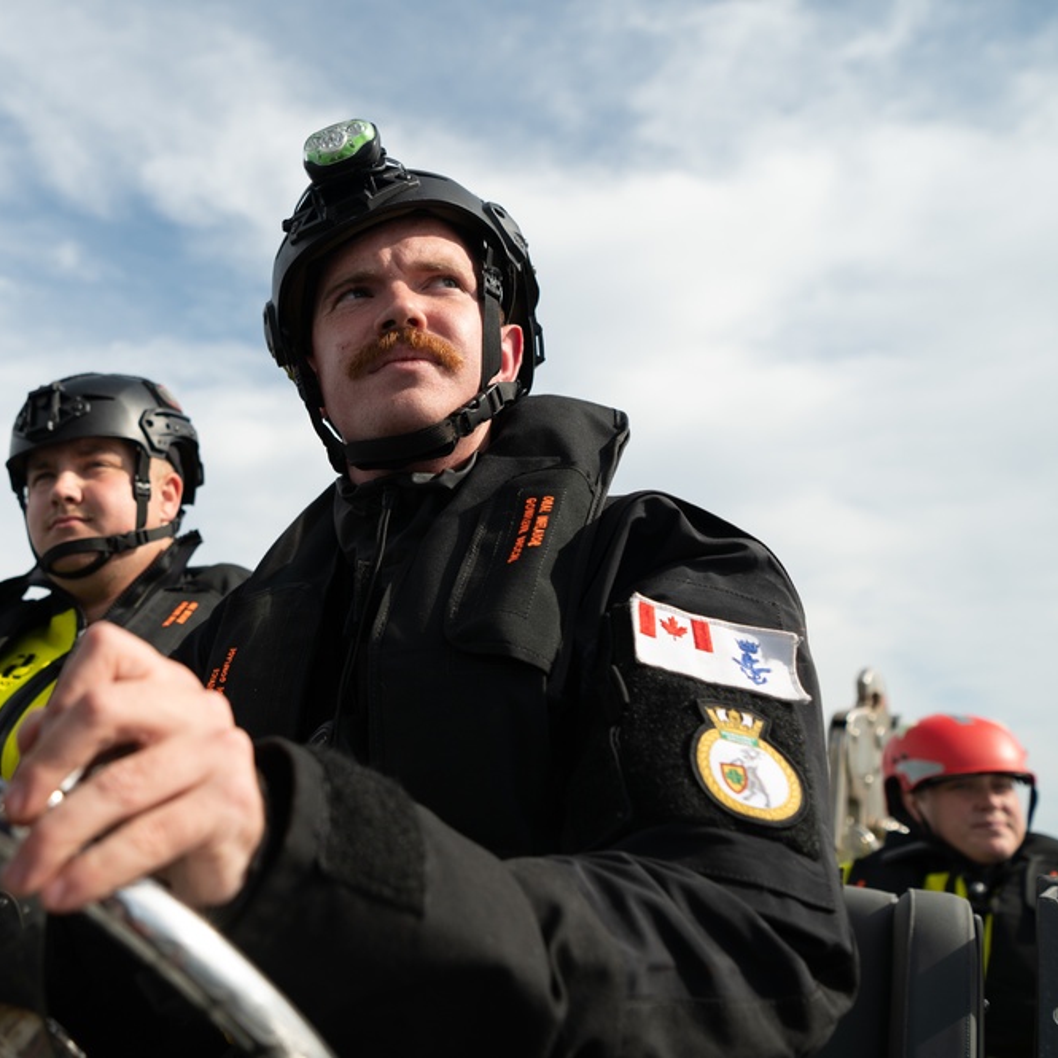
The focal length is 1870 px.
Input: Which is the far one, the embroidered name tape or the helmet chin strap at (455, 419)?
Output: helmet chin strap
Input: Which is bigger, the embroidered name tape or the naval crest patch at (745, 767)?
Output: embroidered name tape
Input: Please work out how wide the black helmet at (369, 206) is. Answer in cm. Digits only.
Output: 24
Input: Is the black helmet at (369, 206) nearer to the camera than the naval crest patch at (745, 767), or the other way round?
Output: naval crest patch
